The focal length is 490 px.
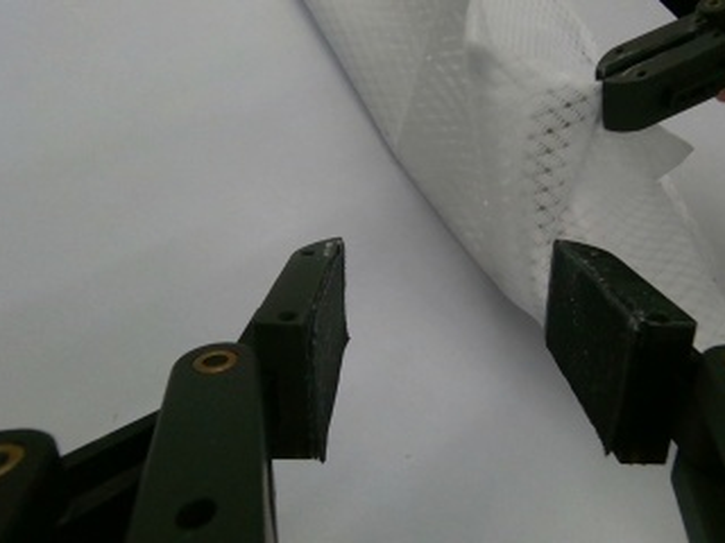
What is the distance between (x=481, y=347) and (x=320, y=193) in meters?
0.10

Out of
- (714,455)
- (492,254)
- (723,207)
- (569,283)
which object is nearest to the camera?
(714,455)

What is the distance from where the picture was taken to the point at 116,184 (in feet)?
0.66

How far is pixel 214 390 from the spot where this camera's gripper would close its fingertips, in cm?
5.9

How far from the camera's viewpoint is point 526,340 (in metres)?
0.22

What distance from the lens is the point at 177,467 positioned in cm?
5.5

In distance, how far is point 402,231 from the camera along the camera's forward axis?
0.755 feet

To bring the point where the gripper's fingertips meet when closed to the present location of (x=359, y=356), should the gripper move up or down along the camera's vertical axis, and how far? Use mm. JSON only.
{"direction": "down", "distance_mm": 31}

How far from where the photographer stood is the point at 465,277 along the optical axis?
0.749 feet

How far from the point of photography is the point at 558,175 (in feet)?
0.59

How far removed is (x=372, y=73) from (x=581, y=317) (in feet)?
0.64

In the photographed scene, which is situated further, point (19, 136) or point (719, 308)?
point (719, 308)

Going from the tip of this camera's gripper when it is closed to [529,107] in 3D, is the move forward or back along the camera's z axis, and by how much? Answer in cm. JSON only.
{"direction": "forward", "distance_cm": 6.2}

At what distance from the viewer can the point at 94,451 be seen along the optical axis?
6.9 cm

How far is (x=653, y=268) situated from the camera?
0.745ft

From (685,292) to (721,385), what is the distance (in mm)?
207

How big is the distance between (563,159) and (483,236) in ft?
0.15

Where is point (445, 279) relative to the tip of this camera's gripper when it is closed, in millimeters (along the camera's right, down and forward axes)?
(20, 2, 114)

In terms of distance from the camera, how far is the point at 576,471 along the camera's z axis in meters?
0.20

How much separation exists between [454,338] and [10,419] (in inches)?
6.16

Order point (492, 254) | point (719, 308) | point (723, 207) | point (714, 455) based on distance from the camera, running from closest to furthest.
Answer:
1. point (714, 455)
2. point (492, 254)
3. point (719, 308)
4. point (723, 207)

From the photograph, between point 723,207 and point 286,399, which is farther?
point 723,207

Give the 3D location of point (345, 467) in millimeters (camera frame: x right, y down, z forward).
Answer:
(-6, 69, 174)

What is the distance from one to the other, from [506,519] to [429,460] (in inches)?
1.45

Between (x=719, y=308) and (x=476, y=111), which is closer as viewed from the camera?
(x=476, y=111)

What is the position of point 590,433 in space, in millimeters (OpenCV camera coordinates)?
(101, 72, 211)

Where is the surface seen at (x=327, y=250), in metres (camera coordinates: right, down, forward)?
(-0.007, -0.004, 0.102)
